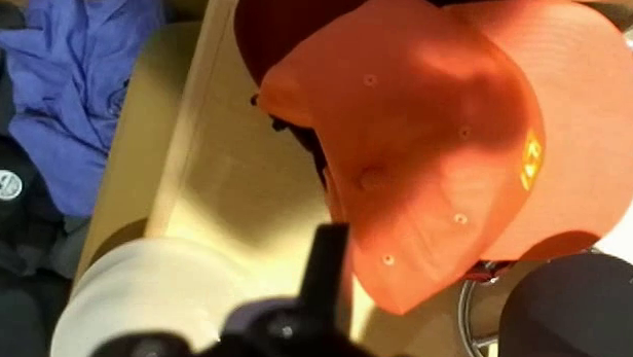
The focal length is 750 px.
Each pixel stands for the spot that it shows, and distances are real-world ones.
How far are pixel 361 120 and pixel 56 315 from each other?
65.8 cm

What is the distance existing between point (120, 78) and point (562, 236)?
1.738 ft

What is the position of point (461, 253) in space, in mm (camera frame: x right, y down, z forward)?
(87, 45, 446)

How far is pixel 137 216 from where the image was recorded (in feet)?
2.388

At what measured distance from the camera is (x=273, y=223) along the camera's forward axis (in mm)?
606

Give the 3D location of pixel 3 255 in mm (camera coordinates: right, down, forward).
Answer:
(-358, 89, 930)

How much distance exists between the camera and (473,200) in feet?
1.409

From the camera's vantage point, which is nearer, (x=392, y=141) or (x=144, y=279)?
(x=392, y=141)

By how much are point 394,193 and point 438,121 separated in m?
0.051

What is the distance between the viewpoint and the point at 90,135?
0.848 meters

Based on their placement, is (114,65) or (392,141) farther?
(114,65)

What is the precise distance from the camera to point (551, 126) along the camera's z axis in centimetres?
47.7

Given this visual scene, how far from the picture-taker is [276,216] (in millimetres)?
604

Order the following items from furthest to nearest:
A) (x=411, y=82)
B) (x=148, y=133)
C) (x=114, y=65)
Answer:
(x=114, y=65) → (x=148, y=133) → (x=411, y=82)

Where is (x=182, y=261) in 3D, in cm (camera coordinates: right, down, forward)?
(-10.4, 6.6, 61.6)

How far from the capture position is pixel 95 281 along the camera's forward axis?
0.625 m

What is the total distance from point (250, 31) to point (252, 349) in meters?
0.455

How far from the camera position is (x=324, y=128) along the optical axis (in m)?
0.438

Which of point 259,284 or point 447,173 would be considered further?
point 259,284

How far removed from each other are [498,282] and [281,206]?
0.589ft

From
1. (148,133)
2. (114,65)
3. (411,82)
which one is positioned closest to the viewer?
(411,82)

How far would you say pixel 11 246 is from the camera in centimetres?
92.3

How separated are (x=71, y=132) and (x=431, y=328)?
0.469 meters
